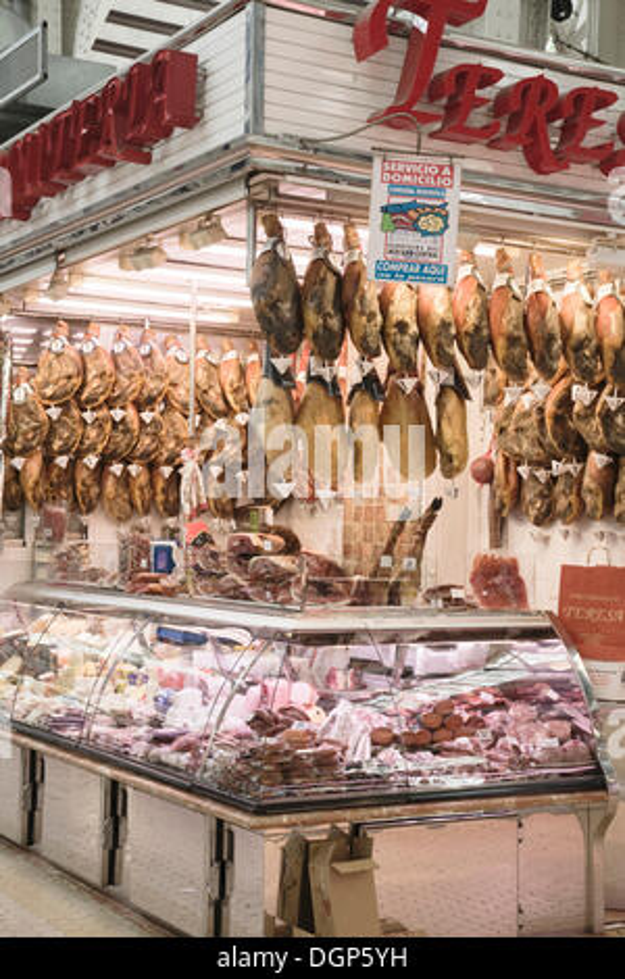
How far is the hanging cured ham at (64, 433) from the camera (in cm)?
845.3
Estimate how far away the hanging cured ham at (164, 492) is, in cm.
885.9
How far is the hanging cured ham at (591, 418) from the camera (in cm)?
640.2
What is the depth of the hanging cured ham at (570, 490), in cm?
678.9
